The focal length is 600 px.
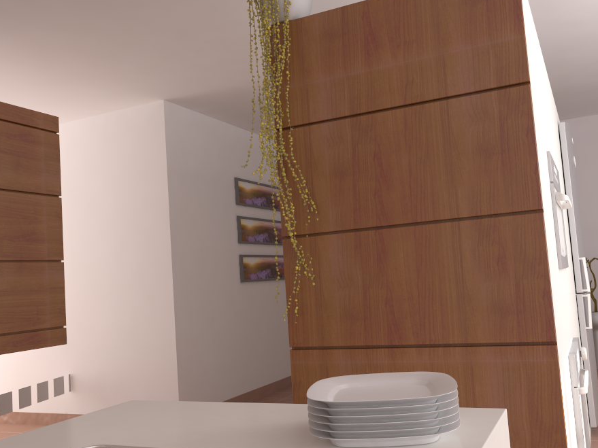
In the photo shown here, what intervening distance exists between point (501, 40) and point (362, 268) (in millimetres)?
860

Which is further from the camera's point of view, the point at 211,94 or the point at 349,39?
the point at 211,94

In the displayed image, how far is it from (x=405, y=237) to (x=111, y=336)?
11.3 feet

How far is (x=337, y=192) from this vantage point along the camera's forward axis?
83.3 inches

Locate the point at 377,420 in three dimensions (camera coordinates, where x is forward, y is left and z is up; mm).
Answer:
(844, -111, -277)

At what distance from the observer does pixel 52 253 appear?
313cm

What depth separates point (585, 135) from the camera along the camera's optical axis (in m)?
6.06

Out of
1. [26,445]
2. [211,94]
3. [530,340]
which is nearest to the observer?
[26,445]

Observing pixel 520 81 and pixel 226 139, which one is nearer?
pixel 520 81

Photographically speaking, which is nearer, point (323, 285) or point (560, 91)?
point (323, 285)

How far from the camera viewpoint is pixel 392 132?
2038 mm

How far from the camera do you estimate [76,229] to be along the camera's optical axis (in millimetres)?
5010

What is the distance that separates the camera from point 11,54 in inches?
144

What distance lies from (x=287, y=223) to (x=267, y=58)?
23.9 inches

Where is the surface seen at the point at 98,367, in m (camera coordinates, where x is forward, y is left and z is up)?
(4.83, 1.59, -1.14)

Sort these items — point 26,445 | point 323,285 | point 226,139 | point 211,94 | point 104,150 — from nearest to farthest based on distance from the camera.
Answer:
point 26,445 → point 323,285 → point 211,94 → point 104,150 → point 226,139

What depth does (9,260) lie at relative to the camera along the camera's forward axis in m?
2.91

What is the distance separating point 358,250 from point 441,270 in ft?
0.97

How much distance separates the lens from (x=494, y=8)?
1.91 metres

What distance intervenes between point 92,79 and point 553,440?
361 cm

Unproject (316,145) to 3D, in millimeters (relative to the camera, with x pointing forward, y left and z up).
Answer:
(2165, -61, 283)

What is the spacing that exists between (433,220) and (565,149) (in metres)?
2.10

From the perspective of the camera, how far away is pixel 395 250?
6.60 feet
